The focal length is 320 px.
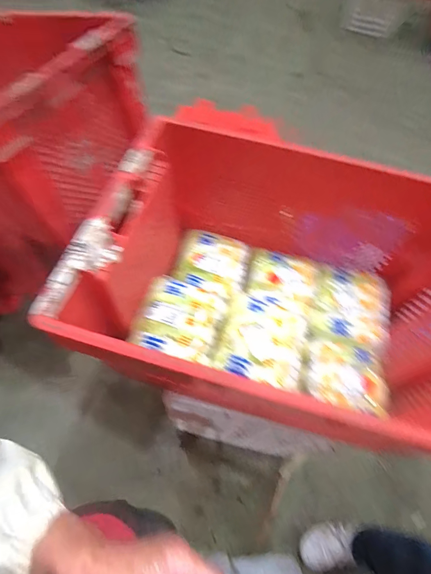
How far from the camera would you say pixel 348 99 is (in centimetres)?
175.5

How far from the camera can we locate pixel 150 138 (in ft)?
1.70

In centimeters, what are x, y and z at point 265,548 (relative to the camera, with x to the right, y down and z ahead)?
(15.5, 80.7, 98.4)

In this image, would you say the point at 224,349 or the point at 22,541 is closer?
the point at 22,541

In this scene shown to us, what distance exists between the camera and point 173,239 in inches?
27.44

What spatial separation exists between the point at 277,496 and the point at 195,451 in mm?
308

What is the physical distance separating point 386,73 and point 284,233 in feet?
5.14

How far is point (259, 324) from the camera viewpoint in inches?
22.00

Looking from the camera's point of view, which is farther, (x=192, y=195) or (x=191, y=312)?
(x=192, y=195)

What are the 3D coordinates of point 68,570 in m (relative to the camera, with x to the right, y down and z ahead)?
(-0.114, 0.219, 0.246)

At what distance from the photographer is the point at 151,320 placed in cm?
55.2

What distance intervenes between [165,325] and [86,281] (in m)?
0.17

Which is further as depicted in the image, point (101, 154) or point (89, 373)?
point (89, 373)

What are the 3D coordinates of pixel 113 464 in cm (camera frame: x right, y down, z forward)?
(-32.2, 56.3, 101.1)

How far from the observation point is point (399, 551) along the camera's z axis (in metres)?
0.71

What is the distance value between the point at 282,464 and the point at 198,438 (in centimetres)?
30.6

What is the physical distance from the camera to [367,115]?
1.77 metres

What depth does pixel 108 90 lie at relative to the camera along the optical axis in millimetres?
663

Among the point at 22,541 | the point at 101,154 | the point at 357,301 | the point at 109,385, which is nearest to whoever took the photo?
the point at 22,541

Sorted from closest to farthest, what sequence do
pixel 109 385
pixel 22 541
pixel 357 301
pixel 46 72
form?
1. pixel 22 541
2. pixel 46 72
3. pixel 357 301
4. pixel 109 385

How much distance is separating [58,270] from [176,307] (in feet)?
0.70

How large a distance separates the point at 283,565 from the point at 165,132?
120.7 centimetres

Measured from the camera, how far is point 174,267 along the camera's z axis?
2.318 ft
